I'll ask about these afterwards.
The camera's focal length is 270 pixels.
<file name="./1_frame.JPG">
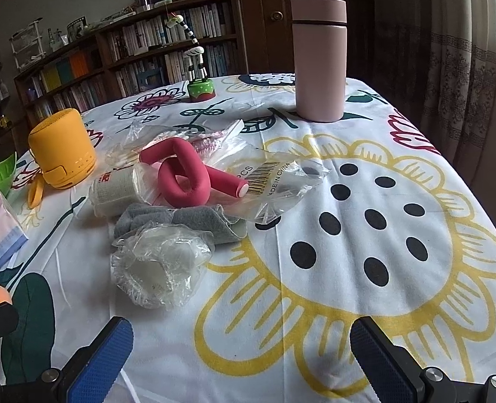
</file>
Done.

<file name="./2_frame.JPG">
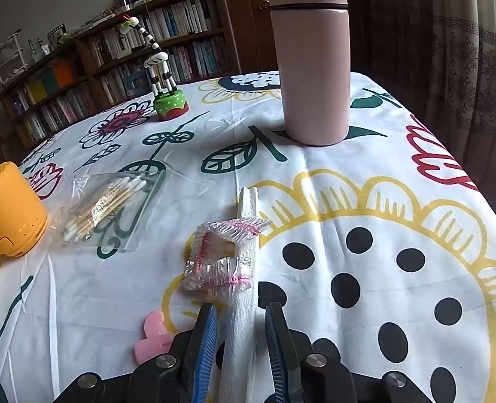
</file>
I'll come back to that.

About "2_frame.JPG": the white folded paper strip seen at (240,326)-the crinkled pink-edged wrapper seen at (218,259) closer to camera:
the white folded paper strip
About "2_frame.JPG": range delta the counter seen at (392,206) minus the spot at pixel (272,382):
6.8 cm
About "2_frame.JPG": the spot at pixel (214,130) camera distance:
28.4 cm
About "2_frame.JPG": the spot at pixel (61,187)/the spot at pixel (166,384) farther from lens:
the spot at pixel (61,187)
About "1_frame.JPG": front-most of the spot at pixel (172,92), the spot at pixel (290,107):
the spot at pixel (290,107)
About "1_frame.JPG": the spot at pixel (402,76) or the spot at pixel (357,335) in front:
the spot at pixel (357,335)
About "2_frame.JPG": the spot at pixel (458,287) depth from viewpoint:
10.9 cm
